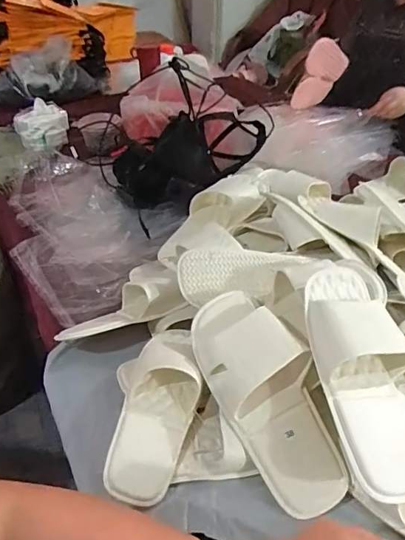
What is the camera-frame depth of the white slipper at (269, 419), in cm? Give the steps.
Edges: (218, 295), (327, 512)
Actual size across the view ≈ 29.1 cm
Size in pixels = √((327 - 218)² + (512 - 295)²) = 243 px
Focal length ≈ 450 px
Distance from the camera = focal length · actual size / size in pixels = 450 · 29.1 / 243 = 53.9 cm
